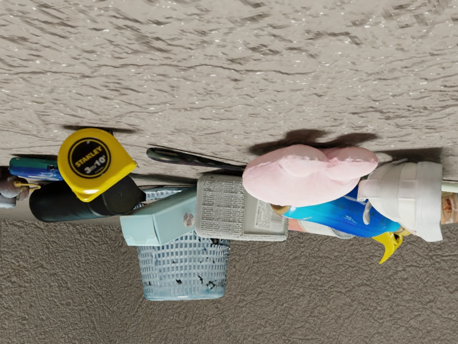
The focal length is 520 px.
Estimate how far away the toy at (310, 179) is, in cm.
51.6
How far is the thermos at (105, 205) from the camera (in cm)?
82.2
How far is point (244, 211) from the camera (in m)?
0.658
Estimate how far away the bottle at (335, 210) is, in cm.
67.5
